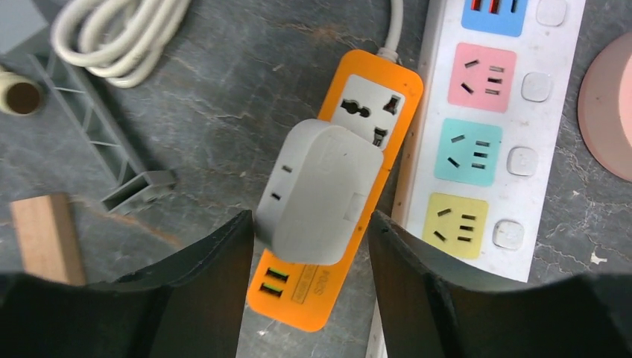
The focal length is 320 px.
left/right distance from the fingertips to the grey blocky plastic plug at (320, 197) -> Something like 0.4 centimetres to the right.
Quick one: lateral offset from the jaws to the orange plastic power strip at (298, 299)? -> 0.7 centimetres to the left, approximately.
